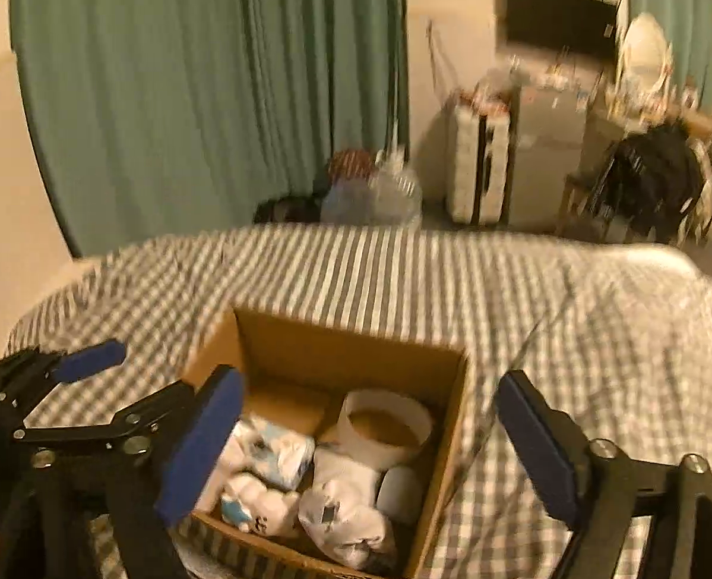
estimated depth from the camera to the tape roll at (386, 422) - 348 millimeters
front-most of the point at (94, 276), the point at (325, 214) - the point at (94, 276)
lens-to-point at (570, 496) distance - 64 millimeters
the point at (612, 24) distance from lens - 1338 millimeters
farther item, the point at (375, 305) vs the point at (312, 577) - the point at (375, 305)
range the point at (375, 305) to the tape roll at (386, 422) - 158 millimeters
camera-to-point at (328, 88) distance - 2014 millimeters
